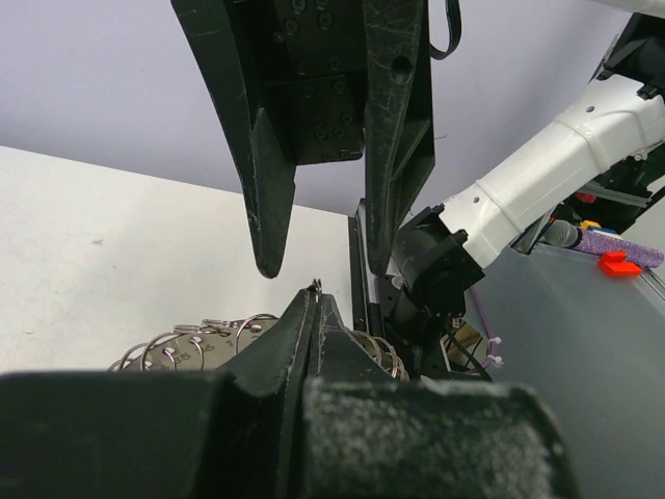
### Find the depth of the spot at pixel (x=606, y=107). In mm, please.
333 mm.

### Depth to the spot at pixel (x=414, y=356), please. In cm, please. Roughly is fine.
45 cm.

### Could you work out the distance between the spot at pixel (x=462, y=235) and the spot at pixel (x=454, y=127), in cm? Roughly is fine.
33 cm.

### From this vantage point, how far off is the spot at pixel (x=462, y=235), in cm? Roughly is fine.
37 cm.

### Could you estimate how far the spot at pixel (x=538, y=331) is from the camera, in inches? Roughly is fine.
22 in.

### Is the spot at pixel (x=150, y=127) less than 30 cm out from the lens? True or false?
False.

